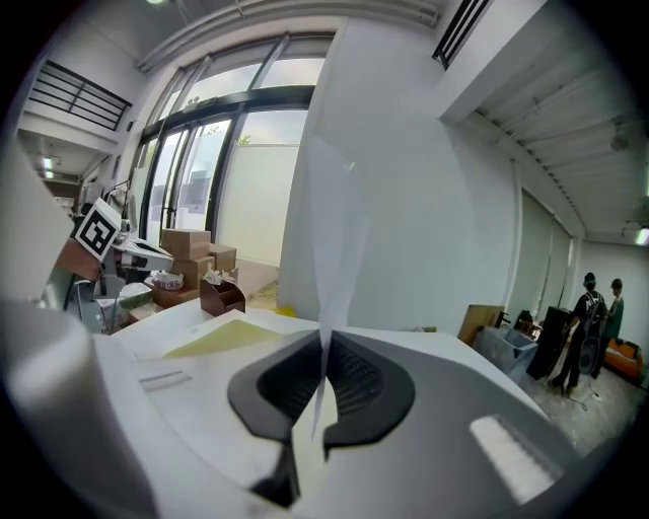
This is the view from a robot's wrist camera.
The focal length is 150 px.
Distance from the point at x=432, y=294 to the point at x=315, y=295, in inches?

36.9

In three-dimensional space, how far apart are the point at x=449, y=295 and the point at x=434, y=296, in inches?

6.3

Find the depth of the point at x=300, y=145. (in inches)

39.8

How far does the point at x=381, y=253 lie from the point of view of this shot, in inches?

42.4

